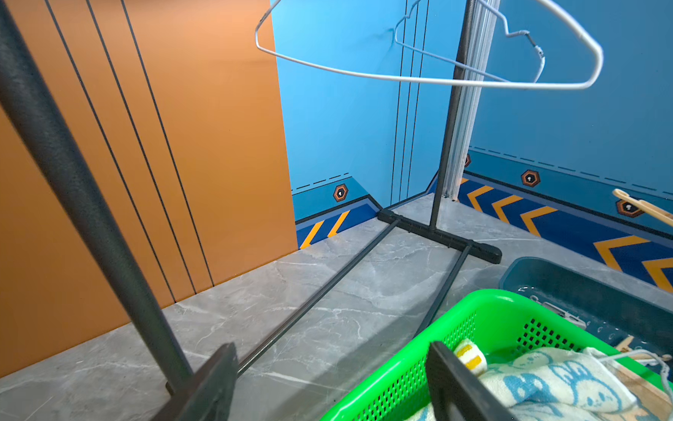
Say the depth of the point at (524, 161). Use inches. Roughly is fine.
about 28 inches
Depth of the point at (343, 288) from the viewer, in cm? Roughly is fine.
about 53 centimetres
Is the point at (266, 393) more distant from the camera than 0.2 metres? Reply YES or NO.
YES
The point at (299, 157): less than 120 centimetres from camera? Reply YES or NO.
YES
